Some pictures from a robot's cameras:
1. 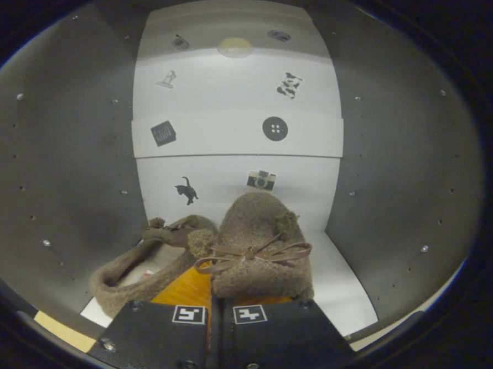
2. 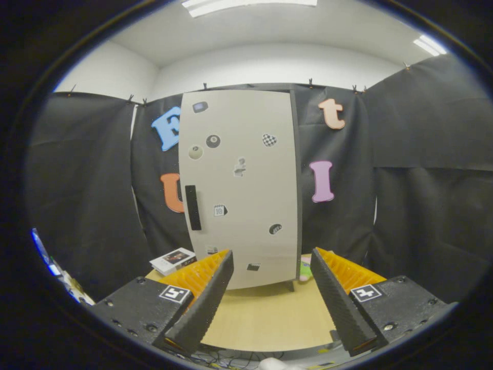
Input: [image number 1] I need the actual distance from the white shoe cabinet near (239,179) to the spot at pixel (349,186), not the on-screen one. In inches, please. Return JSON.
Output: {"value_in": 6.8}
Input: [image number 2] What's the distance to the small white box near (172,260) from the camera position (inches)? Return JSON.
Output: {"value_in": 30.6}
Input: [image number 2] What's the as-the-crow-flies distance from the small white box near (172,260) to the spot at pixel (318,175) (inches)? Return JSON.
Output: {"value_in": 43.2}
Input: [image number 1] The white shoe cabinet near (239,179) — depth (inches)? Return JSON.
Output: {"value_in": 10.9}
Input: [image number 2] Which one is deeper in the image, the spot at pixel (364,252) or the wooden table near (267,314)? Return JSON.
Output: {"value": "spot at pixel (364,252)"}
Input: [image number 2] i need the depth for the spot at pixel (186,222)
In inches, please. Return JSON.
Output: {"value_in": 44.6}
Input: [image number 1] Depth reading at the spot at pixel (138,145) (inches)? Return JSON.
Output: {"value_in": 10.0}
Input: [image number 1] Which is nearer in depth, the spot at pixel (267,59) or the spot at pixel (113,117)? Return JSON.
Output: {"value": "spot at pixel (113,117)"}
